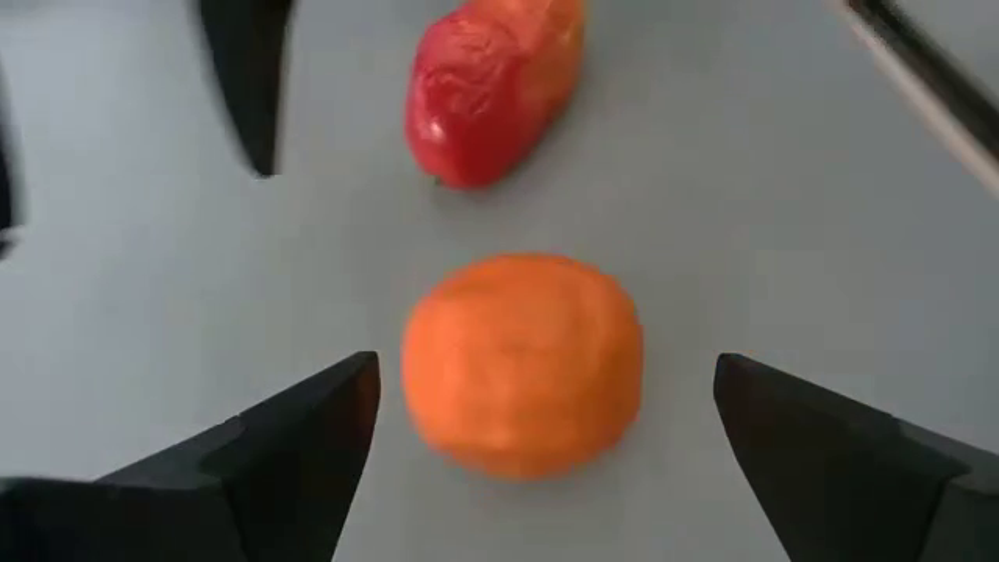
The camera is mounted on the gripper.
Expressed in the hand's own frame, the displacement to the red fruit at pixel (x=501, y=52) is 0.4 inches left, 2.9 inches up and 4.1 inches forward.
